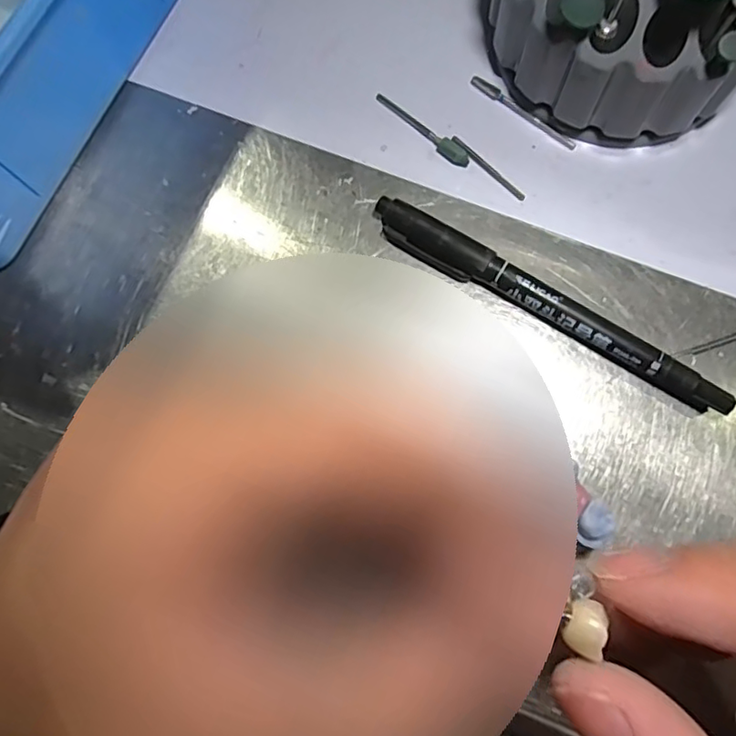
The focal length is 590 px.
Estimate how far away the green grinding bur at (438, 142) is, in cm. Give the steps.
Edge pixels: (380, 93), (468, 165)
True span ≈ 4.4 cm
Span in pixels = √((468 - 380)² + (165 - 93)²) = 114 px
Depth = focal length × true span / span in pixels = 590 × 4.4 / 114 = 22.8 cm
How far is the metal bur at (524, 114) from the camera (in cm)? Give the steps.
Edge pixels: (471, 78), (575, 147)
True span ≈ 5.0 cm
Span in pixels = √((575 - 471)² + (147 - 78)²) = 125 px
Depth = focal length × true span / span in pixels = 590 × 5.0 / 125 = 23.6 cm
